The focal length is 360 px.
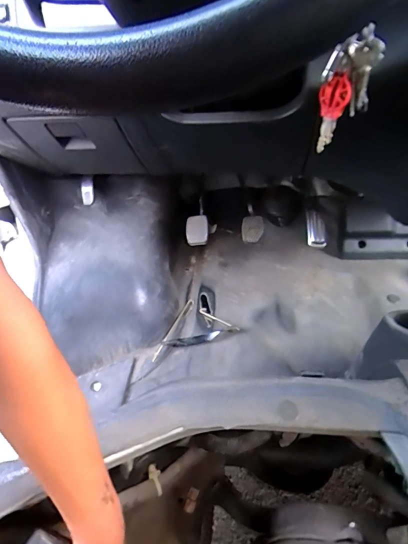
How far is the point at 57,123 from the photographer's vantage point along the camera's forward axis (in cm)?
47.7

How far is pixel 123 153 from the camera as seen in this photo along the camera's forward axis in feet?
1.74

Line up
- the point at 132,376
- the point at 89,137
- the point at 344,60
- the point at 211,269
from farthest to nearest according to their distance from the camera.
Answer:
the point at 211,269, the point at 132,376, the point at 89,137, the point at 344,60

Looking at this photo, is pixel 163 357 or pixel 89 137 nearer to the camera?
pixel 89 137

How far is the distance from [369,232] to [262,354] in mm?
401

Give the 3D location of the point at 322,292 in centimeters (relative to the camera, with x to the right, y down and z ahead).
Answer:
(28.0, 4.8, 84.6)

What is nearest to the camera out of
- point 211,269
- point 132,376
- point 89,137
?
point 89,137

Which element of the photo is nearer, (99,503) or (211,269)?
(99,503)

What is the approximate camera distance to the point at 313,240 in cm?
82.8

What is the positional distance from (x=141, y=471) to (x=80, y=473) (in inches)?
7.90

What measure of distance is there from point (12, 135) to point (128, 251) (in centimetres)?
31.5

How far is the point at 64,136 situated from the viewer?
50.6 centimetres

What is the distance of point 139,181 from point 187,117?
264mm

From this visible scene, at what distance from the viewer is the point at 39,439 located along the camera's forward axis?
11.86 inches

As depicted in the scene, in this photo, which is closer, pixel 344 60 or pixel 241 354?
pixel 344 60

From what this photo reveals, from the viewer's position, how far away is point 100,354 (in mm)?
722

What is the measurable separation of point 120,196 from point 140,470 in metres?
0.48

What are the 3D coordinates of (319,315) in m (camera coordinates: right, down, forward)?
(0.244, 0.093, 0.758)

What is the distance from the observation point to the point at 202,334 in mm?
764

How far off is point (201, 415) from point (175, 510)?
23.7 centimetres

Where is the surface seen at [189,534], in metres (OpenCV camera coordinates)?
(-0.021, 0.369, 0.504)

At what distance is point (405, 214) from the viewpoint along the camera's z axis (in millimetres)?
533

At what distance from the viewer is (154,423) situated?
406mm
